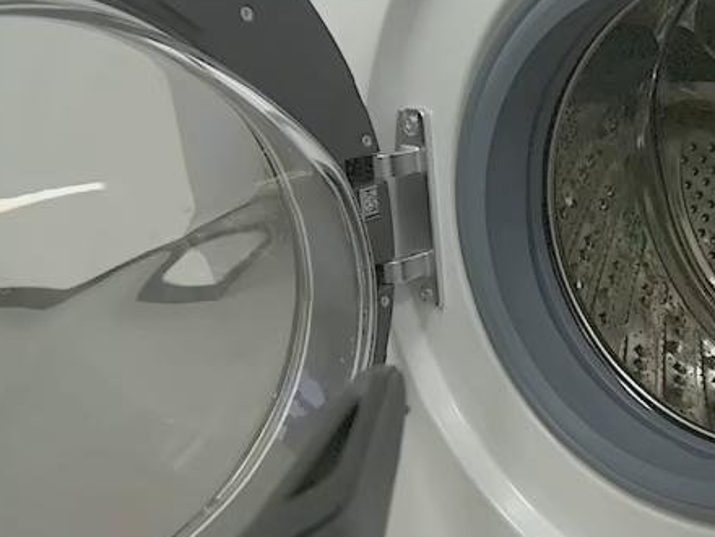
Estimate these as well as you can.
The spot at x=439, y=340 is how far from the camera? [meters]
That's 0.587 m.
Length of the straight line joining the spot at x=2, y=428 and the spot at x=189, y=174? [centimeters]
approx 15.4 cm
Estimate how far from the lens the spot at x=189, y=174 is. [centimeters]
Maybe 45.7 cm.
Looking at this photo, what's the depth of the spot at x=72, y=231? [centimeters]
About 42.7 cm.
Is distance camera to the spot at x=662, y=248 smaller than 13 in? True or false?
false
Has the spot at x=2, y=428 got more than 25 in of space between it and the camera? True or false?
false
